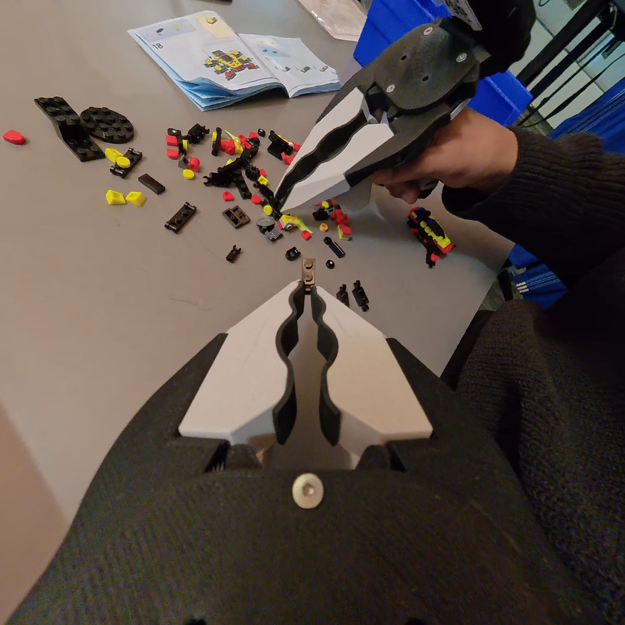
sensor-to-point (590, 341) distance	19.5 cm
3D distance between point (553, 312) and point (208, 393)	31.4 cm
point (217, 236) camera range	20.1 cm
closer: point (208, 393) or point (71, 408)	point (208, 393)
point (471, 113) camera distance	20.5 cm
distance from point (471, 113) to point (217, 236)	21.9 cm
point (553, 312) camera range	25.0 cm
